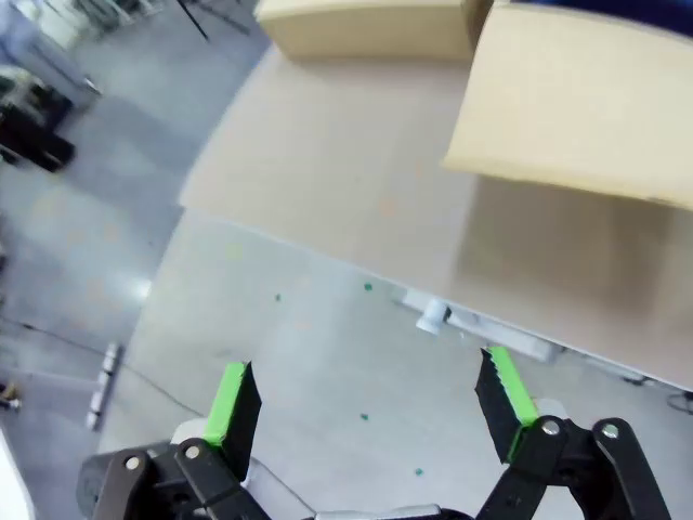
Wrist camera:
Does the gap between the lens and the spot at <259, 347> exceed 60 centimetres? Yep
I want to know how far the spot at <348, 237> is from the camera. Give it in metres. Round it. About 0.35 metres
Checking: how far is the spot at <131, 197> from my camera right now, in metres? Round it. About 1.77 metres
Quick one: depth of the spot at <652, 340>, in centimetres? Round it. About 22 centimetres
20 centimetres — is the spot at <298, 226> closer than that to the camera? Nope
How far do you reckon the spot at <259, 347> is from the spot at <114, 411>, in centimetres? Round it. About 83 centimetres
